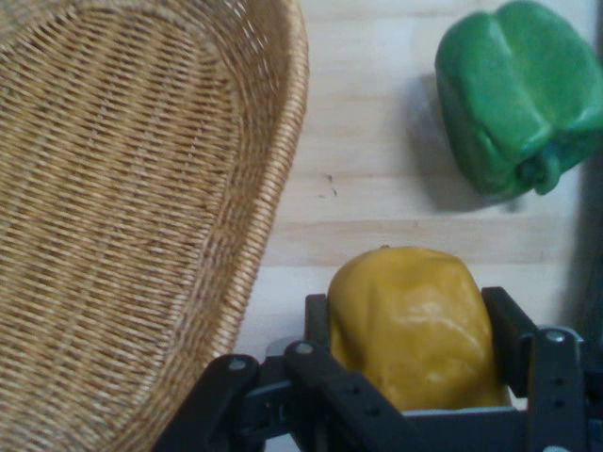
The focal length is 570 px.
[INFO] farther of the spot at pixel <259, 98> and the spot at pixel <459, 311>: spot at pixel <259, 98>
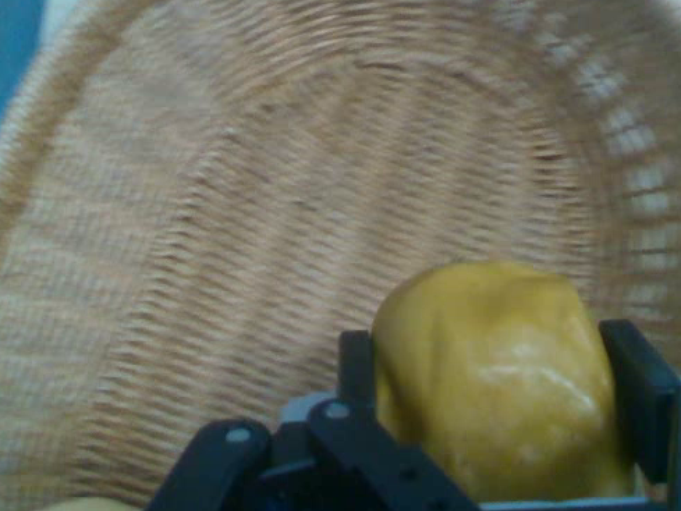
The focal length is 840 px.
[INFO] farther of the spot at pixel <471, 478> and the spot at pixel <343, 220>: spot at pixel <343, 220>
